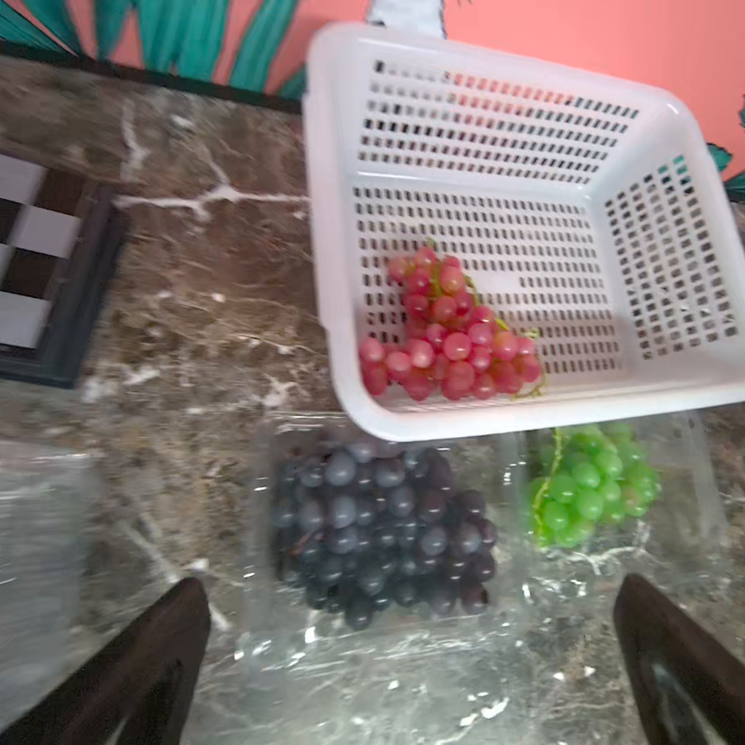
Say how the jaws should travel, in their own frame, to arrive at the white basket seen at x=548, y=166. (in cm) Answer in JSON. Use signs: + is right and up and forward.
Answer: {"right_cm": 14.1, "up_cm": 6.2, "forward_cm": 39.1}
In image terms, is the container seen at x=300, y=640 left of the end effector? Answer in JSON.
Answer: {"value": true}
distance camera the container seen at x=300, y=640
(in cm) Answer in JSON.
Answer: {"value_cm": 27.6}
